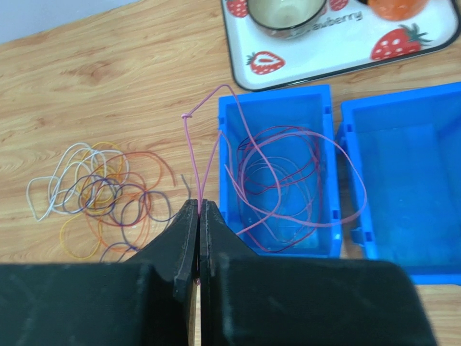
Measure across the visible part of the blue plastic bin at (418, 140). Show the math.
Physical size ≈ 23.9 cm
Opposite edges: (414, 90), (441, 283)
Apparent size = √((441 − 414)² + (283 − 90)²) = 195 px
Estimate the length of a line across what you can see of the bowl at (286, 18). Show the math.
Physical size ≈ 10.4 cm
Opposite edges: (252, 19), (318, 19)
Apparent size = 318 − 252 = 66 px
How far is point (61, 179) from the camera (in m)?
0.649
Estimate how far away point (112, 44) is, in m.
0.678
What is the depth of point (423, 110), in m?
0.405
